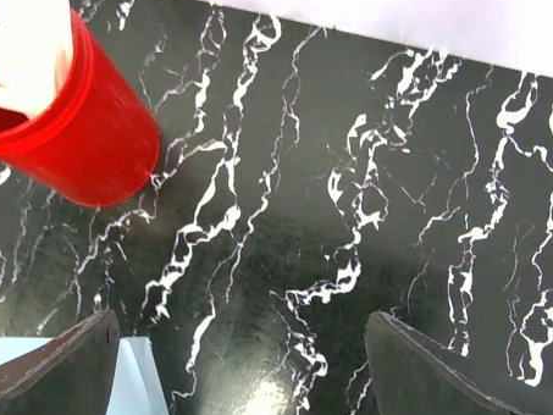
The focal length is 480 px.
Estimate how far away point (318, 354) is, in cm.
37.5
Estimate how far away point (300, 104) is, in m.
0.406
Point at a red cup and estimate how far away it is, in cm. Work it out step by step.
Location: (90, 145)
Edge pixels: (0, 159), (119, 73)
Size in pixels = √((119 - 0)² + (159 - 73)²) = 147 px
True size ≈ 9.9 cm
Distance from the camera = focal length · true size / size in pixels = 480 · 9.9 / 147 = 32.3 cm
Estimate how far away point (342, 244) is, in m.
0.385
